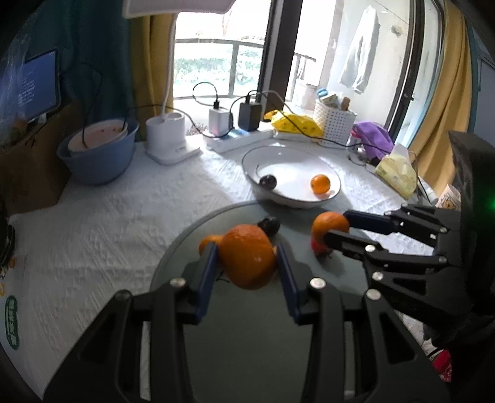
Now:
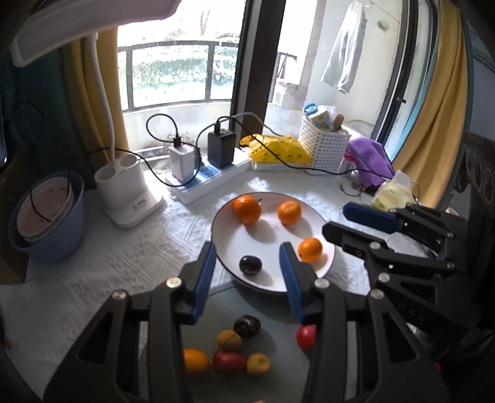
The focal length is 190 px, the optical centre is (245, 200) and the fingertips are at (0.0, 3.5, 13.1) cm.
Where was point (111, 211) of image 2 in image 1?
[155, 151]
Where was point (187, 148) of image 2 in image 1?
[224, 110]
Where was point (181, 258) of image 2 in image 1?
[215, 183]
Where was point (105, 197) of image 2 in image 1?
[152, 140]
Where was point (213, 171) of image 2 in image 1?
[243, 132]
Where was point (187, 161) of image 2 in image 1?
[224, 118]
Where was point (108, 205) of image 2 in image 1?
[154, 147]
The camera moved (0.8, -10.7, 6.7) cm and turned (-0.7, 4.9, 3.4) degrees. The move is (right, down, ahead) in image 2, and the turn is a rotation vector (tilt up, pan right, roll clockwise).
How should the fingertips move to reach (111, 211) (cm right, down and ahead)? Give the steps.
Match in image 1: (155, 151)
Lens distortion: too large to triangulate
Depth by eye ≈ 25.9 cm
Right of the camera ≈ -22.5 cm
Down from the camera ≈ 1.9 cm
From the fingertips = (right, down, depth) − fingertips = (-22.5, 1.9, 25.9) − (0.0, 3.5, 13.1) = (-22.5, -1.6, 12.8) cm
Between the fingers? no
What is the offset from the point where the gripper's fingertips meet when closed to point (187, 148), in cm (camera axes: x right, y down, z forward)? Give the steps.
Match in image 1: (224, 110)
Lens distortion: too large to triangulate
Depth by eye ≈ 30.0 cm
Right of the camera ≈ -9.7 cm
Down from the camera ≈ -8.7 cm
From the fingertips = (right, down, depth) − fingertips = (-9.7, -8.7, 30.0) − (0.0, 3.5, 13.1) = (-9.7, -12.2, 16.9) cm
Between the fingers? no
